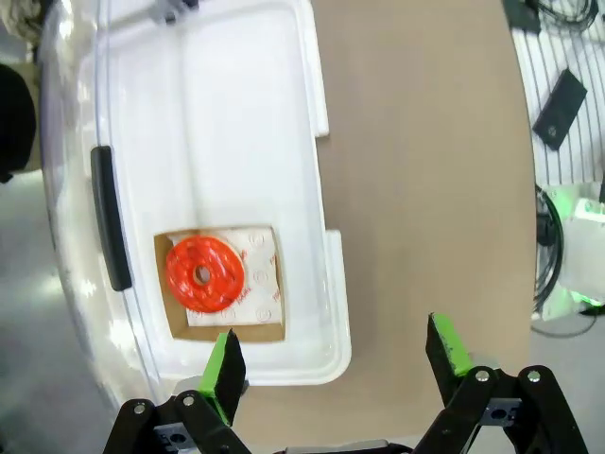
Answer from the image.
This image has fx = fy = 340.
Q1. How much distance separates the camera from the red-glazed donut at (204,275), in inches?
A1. 15

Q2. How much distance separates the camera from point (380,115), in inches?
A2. 14

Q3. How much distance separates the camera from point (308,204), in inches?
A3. 15

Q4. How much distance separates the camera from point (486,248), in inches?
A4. 14

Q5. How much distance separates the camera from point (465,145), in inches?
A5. 14

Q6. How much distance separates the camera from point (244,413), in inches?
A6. 17

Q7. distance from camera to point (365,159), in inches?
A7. 14

